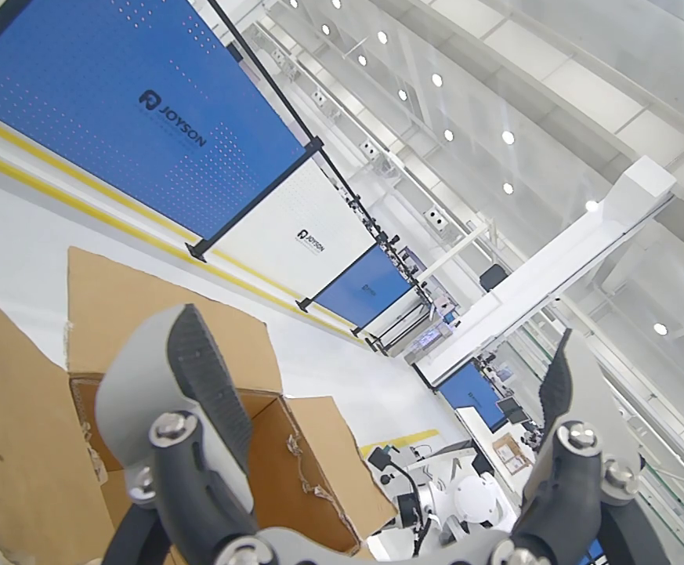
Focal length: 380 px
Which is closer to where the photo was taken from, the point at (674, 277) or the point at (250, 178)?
Pretty sure it's the point at (250, 178).

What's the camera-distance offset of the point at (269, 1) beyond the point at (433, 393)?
Depth difference is 13.2 ft.

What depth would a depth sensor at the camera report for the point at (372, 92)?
Somewhere near 37.0 ft.

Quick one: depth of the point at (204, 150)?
Approximately 7.5 ft.

